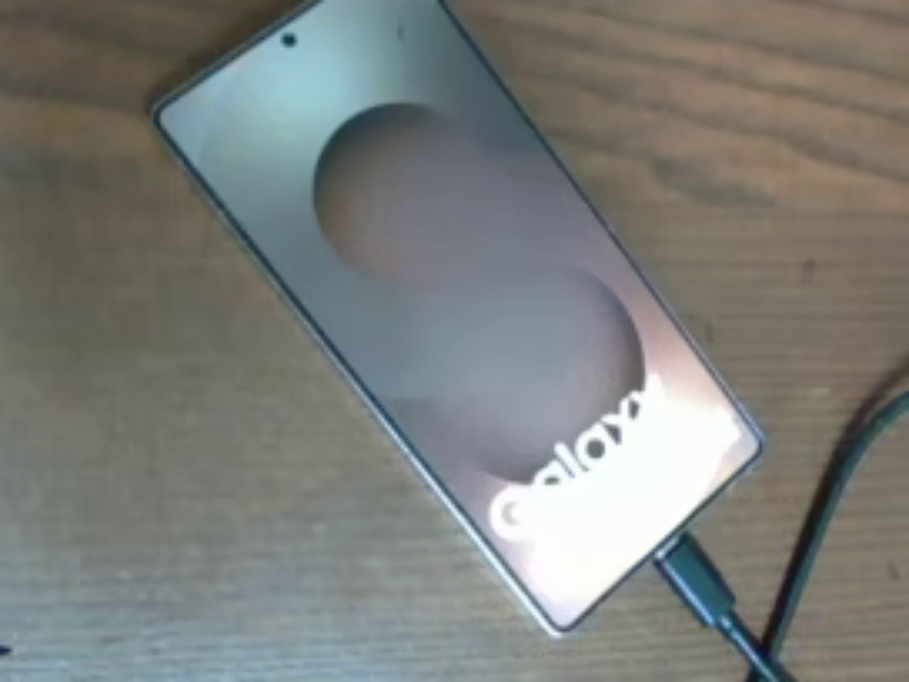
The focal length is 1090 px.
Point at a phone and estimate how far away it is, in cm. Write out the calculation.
Pixel: (369, 162)
Endpoints: (275, 29), (656, 549)
Size in the image = sqrt((656 - 275)^2 + (549 - 29)^2) = 645 px
Real size ≈ 16.0 cm
Depth = focal length * real size / size in the image = 1090 * 16.0 / 645 = 27.0 cm
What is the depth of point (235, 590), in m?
0.255
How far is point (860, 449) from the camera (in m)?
0.310
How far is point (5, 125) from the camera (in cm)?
24.6
